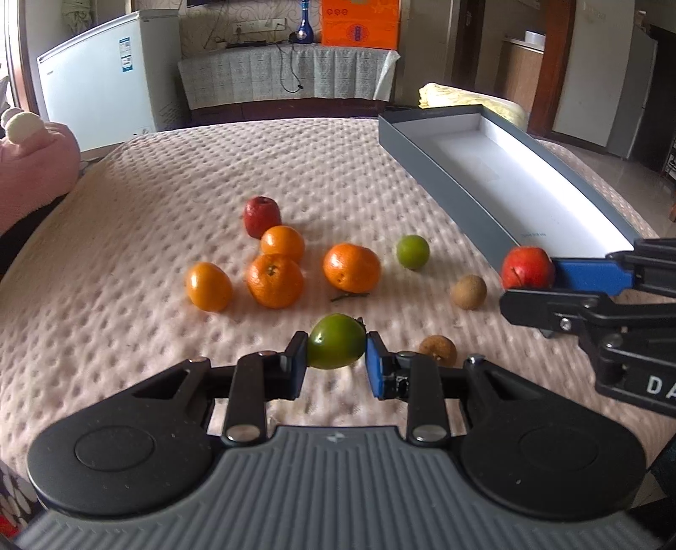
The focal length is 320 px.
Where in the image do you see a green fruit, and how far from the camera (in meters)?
[335,340], 0.140 meters

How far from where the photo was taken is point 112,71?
111.9 centimetres

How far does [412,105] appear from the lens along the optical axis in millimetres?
1980

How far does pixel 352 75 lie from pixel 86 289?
1.682 meters

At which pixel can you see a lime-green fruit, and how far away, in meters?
(412, 252), 0.234 meters

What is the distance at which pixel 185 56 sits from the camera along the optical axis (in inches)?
63.32

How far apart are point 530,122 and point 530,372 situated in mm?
2957

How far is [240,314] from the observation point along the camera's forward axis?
0.690 feet

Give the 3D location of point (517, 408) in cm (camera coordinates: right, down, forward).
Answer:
(4.3, 3.5, 6.1)

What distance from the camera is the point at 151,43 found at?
1.153 meters

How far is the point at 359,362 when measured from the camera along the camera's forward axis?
0.611 ft

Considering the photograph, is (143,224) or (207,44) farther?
(207,44)

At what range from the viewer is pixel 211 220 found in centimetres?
29.0

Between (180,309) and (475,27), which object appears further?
(475,27)

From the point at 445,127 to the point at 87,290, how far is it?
0.457 metres

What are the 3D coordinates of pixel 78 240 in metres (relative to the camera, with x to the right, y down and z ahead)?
(-0.288, -0.028, 0.263)

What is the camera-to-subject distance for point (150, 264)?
243mm

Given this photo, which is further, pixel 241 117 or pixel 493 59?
pixel 493 59

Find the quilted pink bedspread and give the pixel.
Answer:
(168, 203)

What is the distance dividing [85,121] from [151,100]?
49.9 cm
